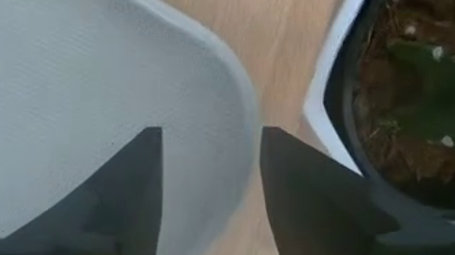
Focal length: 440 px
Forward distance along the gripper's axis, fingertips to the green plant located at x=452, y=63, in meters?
0.038

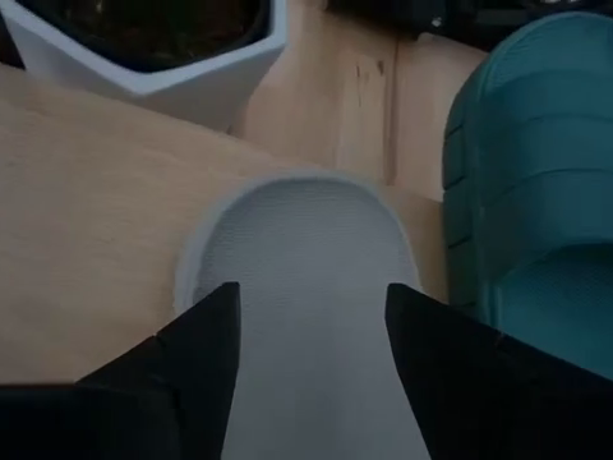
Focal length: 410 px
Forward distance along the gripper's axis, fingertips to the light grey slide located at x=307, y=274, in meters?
0.033

